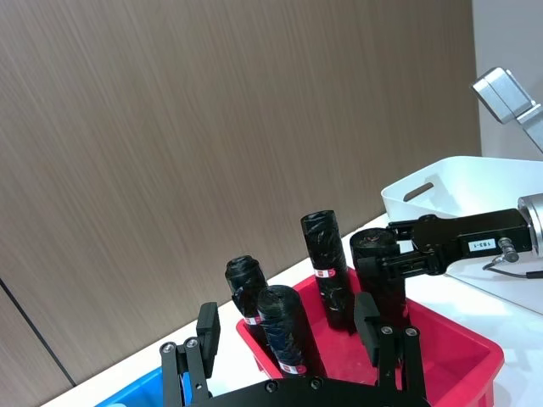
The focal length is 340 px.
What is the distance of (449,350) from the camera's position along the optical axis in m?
0.340

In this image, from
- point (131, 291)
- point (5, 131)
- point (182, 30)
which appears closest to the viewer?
point (5, 131)

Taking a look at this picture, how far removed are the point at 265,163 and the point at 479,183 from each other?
384 mm

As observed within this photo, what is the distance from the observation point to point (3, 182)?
0.432m

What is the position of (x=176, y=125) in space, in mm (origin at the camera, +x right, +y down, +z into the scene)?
(-148, -113, 515)

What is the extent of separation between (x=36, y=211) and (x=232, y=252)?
30.0cm

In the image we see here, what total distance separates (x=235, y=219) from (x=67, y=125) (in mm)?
288

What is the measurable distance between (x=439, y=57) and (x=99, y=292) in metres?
0.810

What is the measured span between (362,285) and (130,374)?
1.288ft

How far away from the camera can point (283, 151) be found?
604mm

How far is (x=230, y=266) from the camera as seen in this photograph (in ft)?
1.275

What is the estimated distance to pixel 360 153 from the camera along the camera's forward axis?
68.2 centimetres

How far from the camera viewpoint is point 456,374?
0.342m

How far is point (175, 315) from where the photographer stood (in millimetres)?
568

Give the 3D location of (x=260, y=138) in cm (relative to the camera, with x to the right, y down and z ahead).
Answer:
(-2.2, -10.4, 57.9)

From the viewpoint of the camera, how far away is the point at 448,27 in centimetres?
72.7

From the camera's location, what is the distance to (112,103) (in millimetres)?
472

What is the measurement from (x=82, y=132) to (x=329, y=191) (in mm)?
435

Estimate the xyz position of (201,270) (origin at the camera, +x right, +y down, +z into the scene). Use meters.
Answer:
(-0.122, 0.124, 0.575)

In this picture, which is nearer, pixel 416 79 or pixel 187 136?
pixel 187 136

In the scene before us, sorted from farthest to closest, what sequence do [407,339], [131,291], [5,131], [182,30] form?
[131,291] > [182,30] > [5,131] > [407,339]

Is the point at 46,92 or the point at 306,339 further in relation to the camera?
the point at 46,92

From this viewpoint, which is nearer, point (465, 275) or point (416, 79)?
point (465, 275)
